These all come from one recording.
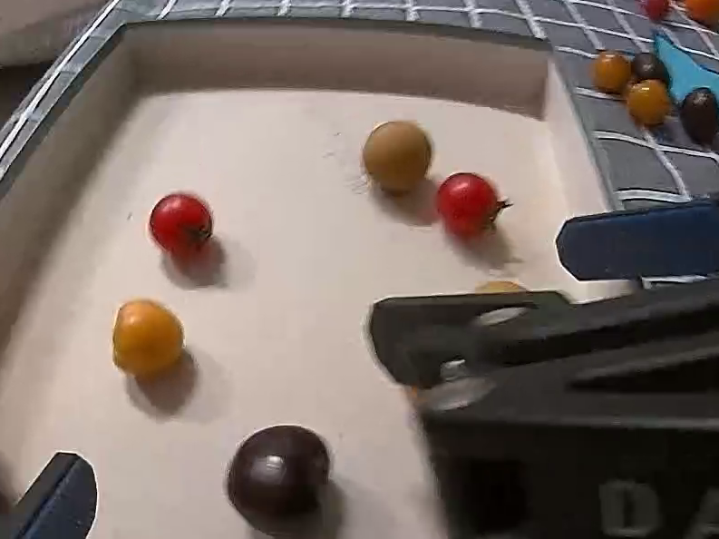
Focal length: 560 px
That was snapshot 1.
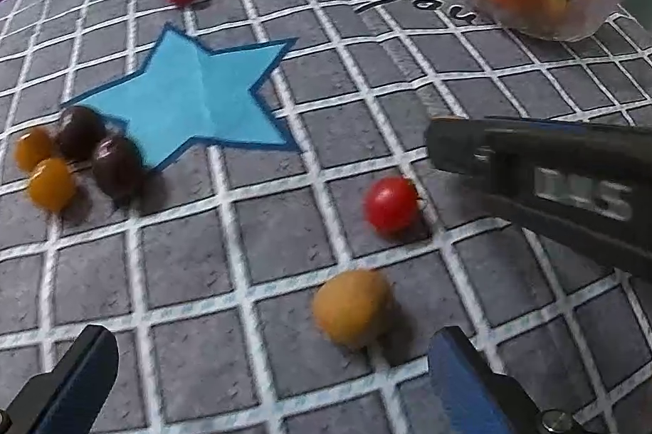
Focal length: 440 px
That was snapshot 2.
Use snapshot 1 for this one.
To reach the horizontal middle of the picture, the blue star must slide left.
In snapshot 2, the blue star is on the left.
